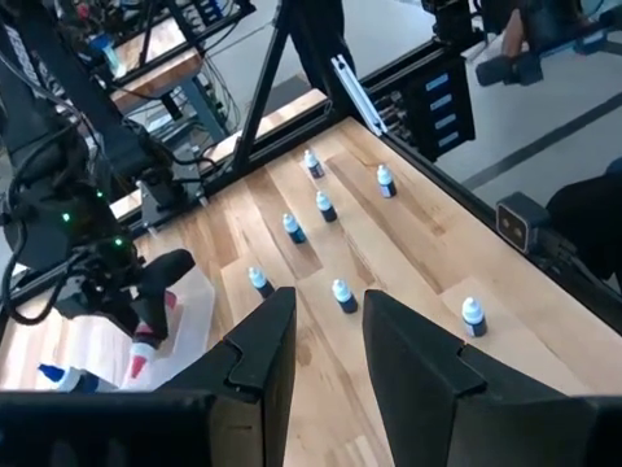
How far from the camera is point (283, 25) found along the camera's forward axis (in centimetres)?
67.2

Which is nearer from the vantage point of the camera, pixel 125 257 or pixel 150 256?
pixel 125 257

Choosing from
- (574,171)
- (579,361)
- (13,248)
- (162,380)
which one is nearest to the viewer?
(579,361)

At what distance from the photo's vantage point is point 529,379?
0.065m

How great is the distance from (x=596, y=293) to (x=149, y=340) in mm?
496

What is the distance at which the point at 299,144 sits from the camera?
801 mm

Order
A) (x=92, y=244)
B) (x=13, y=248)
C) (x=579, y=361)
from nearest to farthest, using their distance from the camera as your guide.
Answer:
(x=579, y=361)
(x=13, y=248)
(x=92, y=244)

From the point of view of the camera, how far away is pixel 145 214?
78.0 cm

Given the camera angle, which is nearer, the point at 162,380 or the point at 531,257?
the point at 531,257

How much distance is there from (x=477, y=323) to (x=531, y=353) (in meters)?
0.051

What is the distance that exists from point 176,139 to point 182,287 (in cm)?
245.1

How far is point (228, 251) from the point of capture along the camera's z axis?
2.138 feet

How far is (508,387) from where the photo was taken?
61mm

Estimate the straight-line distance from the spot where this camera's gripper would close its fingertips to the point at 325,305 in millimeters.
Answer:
400

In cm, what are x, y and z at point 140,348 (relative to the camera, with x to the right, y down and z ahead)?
(-21.8, 14.7, 52.6)

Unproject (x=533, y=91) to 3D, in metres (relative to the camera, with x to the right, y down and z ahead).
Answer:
(1.118, -0.715, 2.139)

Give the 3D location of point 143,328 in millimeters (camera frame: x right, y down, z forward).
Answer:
(-218, 124, 536)

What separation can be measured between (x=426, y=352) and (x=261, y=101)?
715 mm

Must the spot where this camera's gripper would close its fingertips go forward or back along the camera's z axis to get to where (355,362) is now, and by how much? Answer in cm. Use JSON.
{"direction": "forward", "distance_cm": 32.7}

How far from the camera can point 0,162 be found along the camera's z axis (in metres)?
4.500

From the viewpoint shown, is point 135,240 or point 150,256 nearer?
point 150,256

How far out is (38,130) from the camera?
0.450 meters

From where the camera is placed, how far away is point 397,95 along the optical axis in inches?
31.91

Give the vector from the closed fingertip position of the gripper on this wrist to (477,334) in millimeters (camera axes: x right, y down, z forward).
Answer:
(153, 76, 296)

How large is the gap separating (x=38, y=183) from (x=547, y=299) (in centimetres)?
53.7

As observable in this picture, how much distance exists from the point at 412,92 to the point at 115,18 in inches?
88.87

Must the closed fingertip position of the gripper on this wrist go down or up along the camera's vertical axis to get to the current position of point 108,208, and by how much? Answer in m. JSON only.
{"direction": "up", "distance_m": 0.050}
